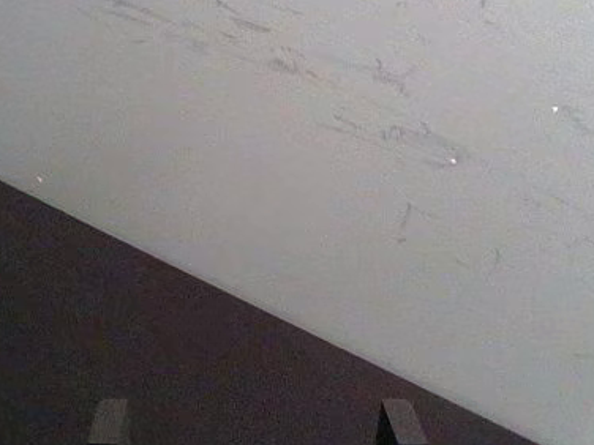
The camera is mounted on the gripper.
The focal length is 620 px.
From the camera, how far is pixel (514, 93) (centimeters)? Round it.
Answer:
38 centimeters from the camera.
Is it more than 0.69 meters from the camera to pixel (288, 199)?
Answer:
No.
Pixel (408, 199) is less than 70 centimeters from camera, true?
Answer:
Yes.
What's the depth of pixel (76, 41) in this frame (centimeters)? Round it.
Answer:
Somewhere near 42 centimeters.
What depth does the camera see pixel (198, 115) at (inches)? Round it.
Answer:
Estimated at 17 inches.
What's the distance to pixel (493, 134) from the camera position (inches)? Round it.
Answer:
15 inches.
